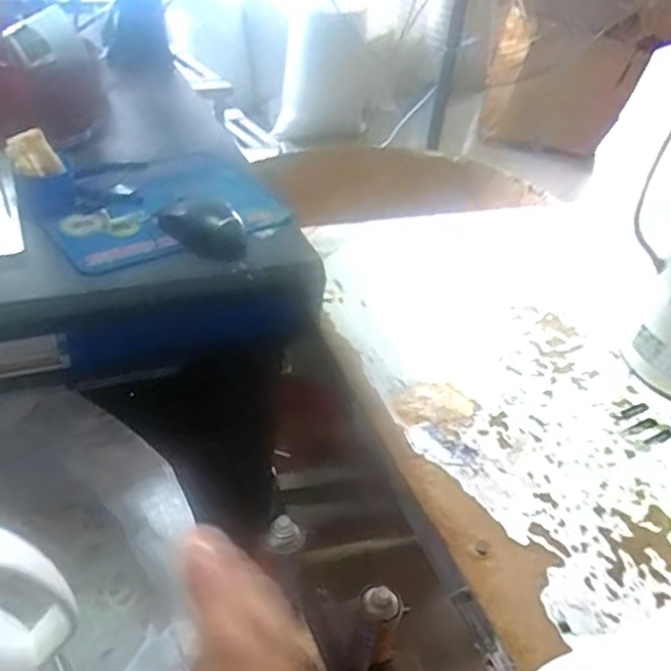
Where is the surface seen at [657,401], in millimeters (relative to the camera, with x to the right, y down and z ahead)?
(320, 67, 689)

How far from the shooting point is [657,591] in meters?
0.50

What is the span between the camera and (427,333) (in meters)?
0.74

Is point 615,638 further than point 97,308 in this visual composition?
No

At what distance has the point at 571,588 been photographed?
48.8 centimetres

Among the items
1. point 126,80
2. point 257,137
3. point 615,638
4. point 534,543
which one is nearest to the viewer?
point 615,638

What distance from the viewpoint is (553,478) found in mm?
581

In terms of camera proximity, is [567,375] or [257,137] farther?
[257,137]

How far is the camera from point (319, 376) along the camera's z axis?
1.16 metres

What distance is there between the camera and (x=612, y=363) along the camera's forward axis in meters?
0.73

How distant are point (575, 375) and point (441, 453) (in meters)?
0.20

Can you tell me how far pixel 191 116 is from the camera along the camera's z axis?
0.96 meters

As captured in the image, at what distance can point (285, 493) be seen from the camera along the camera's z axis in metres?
1.19

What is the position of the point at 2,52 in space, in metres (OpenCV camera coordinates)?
(-0.403, -0.342, 0.794)

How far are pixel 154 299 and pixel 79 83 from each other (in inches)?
17.76

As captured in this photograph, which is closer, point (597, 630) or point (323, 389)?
point (597, 630)

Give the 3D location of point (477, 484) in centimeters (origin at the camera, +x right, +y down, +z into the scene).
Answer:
(11.9, 12.7, 56.3)

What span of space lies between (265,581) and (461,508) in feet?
0.97

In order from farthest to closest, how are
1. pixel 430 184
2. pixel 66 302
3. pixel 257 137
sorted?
pixel 257 137 → pixel 430 184 → pixel 66 302

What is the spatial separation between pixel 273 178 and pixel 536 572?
3.477 ft

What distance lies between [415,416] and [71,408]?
15.98 inches

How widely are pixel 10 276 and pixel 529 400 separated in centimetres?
51.9

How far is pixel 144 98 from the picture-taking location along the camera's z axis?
3.641 feet
